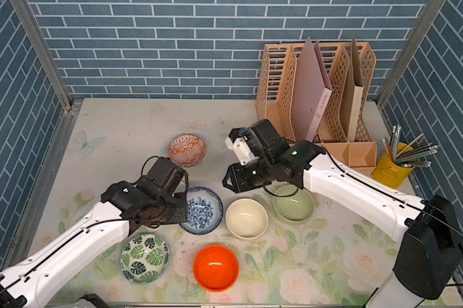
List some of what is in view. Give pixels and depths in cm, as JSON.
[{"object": "red patterned bowl", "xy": [187, 150], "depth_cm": 107.8}, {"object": "cream bowl", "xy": [246, 219], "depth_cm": 92.5}, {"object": "green leaf patterned bowl", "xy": [144, 257], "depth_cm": 86.0}, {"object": "beige folder", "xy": [352, 102], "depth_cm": 89.7}, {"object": "orange bowl", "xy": [216, 267], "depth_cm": 82.6}, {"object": "yellow pen cup", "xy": [389, 172], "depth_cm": 95.1}]
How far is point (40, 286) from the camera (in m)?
0.425
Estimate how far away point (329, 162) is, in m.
0.574
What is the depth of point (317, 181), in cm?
56.6
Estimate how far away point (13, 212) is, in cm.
94.4
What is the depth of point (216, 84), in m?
1.219
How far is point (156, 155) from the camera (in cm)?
108.0
